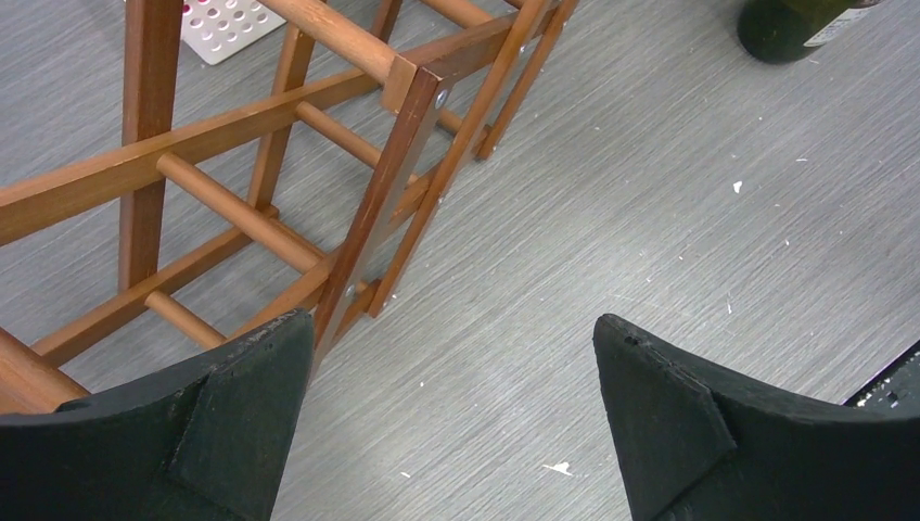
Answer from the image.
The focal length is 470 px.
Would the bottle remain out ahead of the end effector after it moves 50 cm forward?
No.

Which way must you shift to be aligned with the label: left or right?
Right.

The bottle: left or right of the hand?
Right.

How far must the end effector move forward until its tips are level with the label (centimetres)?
28.9 cm.

